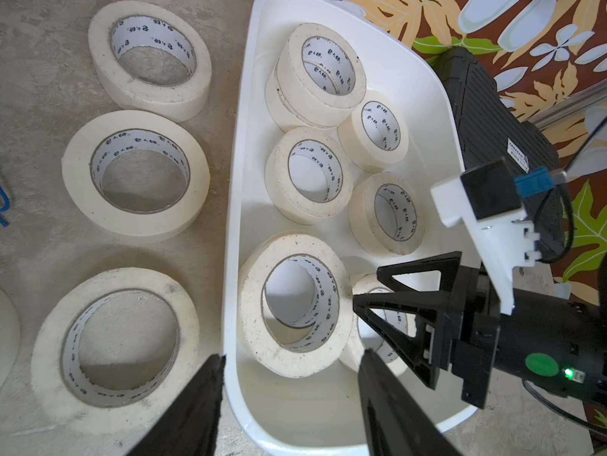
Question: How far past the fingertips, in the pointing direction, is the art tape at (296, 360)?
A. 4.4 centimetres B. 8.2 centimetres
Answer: B

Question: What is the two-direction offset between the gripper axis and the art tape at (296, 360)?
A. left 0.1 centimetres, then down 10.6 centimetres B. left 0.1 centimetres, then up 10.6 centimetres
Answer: A

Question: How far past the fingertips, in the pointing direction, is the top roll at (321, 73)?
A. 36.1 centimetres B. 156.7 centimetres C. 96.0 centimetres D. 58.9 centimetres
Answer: A

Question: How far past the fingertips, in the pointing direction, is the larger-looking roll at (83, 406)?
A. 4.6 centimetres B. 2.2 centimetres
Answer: A

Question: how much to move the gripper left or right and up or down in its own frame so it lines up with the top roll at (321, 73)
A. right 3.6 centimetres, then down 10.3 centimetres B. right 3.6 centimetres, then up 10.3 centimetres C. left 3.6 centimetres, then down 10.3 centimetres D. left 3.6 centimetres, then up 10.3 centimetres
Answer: B

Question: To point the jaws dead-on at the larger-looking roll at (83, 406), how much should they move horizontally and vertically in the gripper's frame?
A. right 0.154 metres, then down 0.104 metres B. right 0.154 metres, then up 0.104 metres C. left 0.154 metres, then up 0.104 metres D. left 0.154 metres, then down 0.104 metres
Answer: D

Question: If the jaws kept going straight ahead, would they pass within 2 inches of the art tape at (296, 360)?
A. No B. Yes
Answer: A

